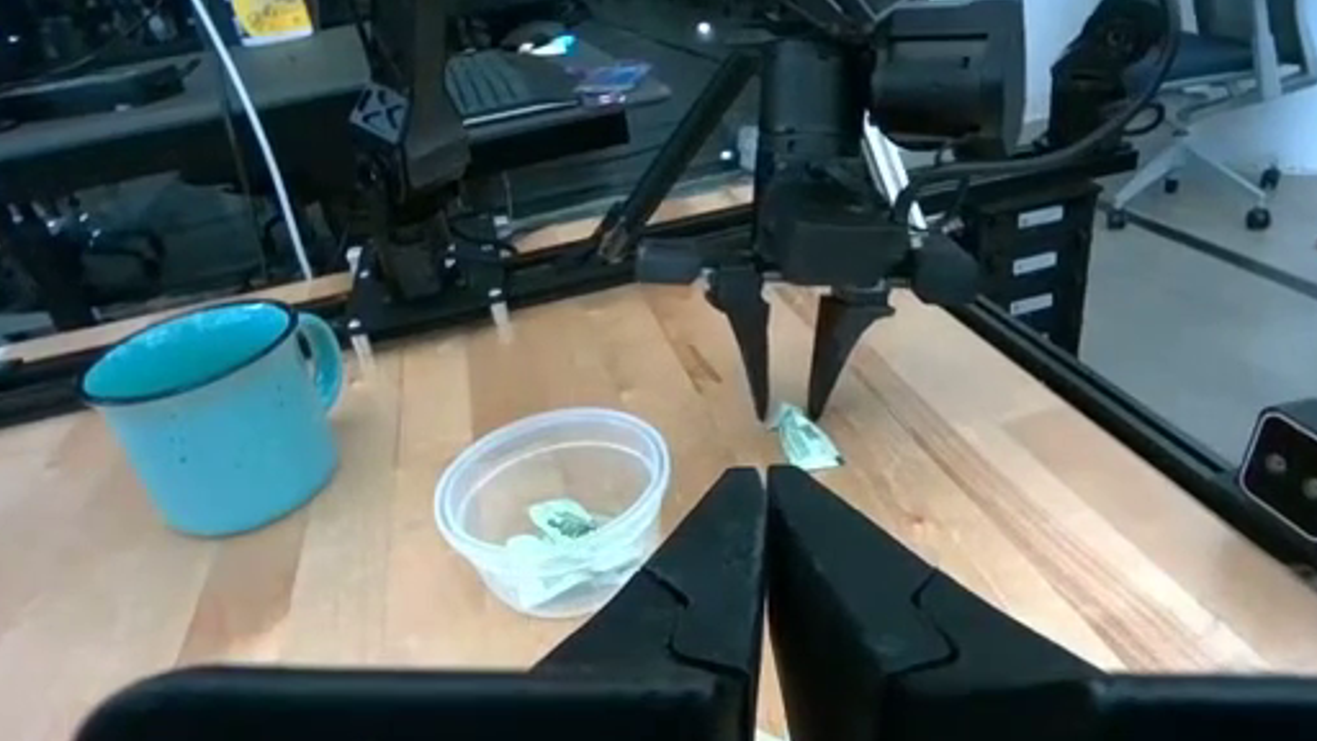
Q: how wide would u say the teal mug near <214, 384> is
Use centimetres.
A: 13.9 centimetres
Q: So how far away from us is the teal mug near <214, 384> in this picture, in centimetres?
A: 41.2 centimetres
